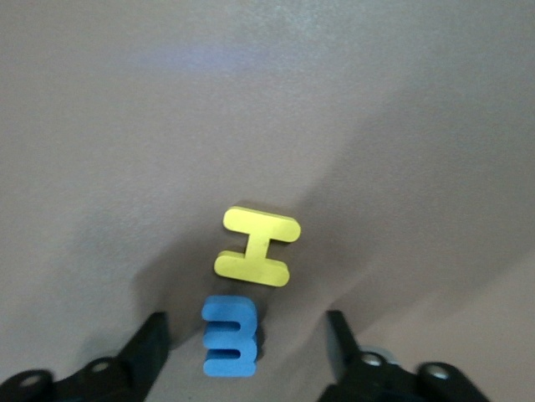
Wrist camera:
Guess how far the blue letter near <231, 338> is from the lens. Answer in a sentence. The blue letter near <231, 338> sits 14 centimeters from the camera.
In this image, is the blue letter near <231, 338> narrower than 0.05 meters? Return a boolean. true
